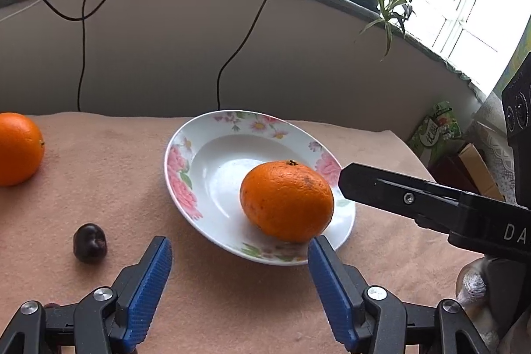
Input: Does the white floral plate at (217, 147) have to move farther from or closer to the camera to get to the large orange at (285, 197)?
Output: closer
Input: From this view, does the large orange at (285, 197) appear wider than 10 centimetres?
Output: no
